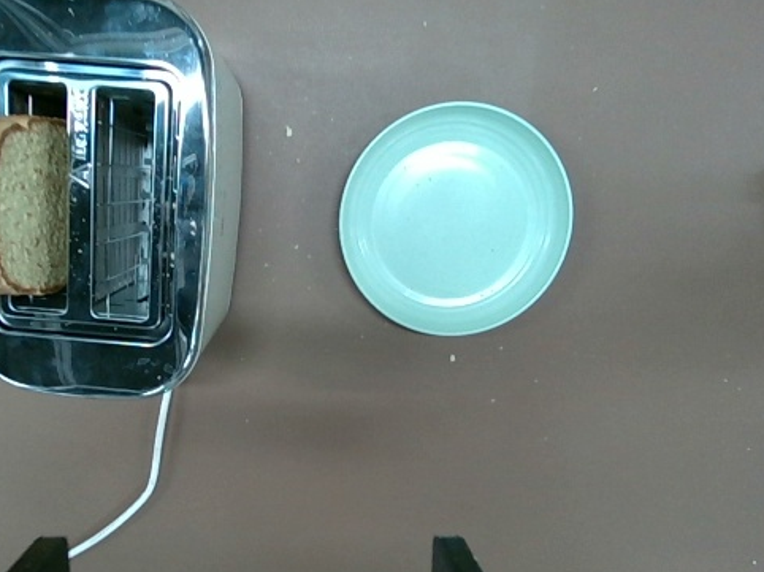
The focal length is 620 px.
Please report the distance between the lens and the toaster. Answer in inches.
Answer: Around 13.6 inches
How far off is the mint-green plate from whoever took this picture? Answer in inches.
Answer: Around 21.2 inches
Does the mint-green plate measure less than 17 inches from side to side?
Answer: Yes
